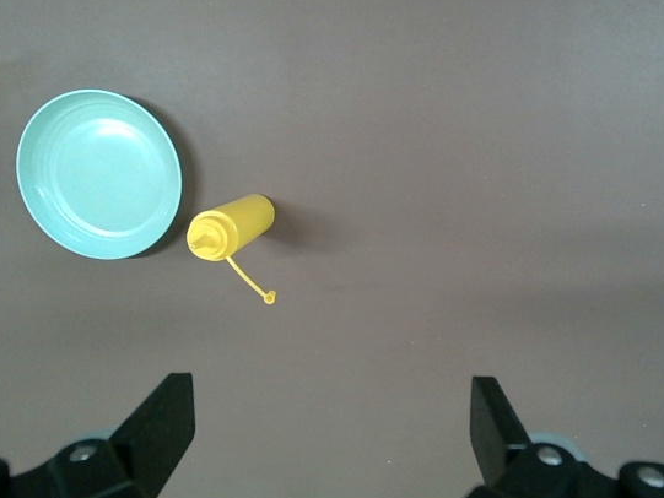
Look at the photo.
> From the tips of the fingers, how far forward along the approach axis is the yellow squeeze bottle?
270 mm
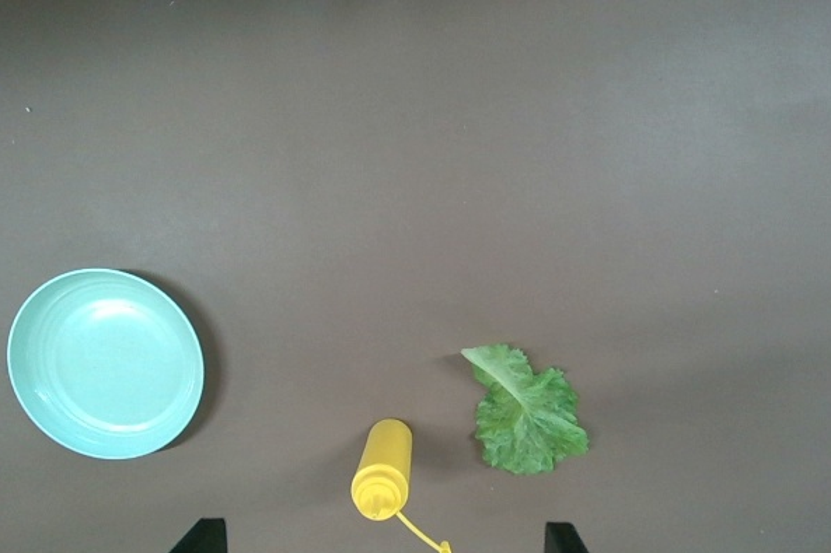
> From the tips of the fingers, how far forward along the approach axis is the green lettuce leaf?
394 mm
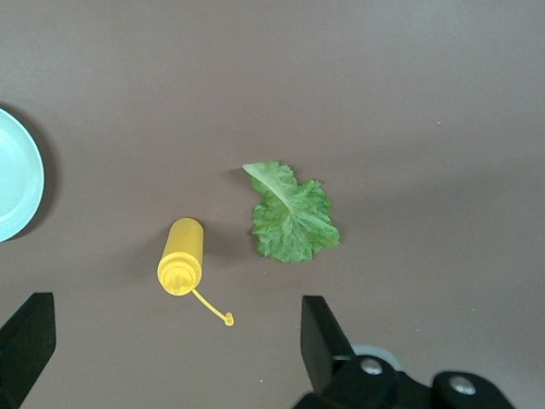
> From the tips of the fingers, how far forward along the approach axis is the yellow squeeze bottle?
268 mm
